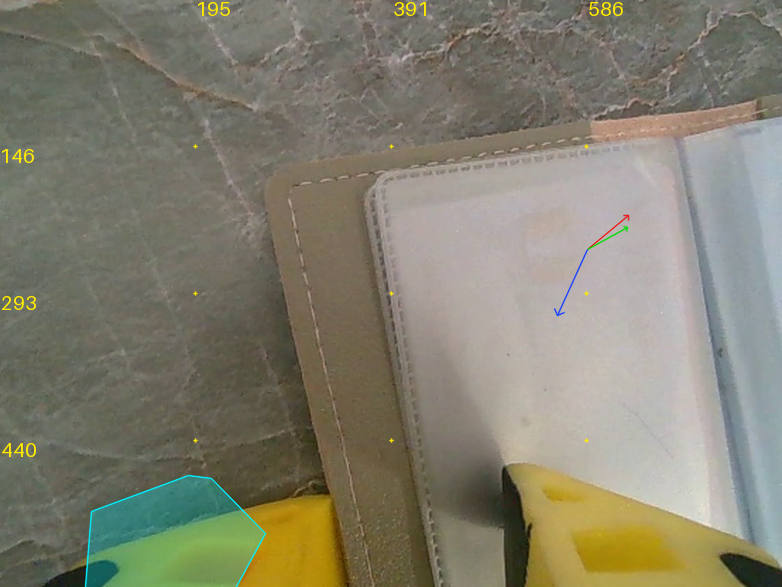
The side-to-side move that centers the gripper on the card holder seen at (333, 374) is 0.5 inches to the left.
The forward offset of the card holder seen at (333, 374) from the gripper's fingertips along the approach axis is 0.3 inches.
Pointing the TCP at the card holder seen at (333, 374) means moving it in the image up.
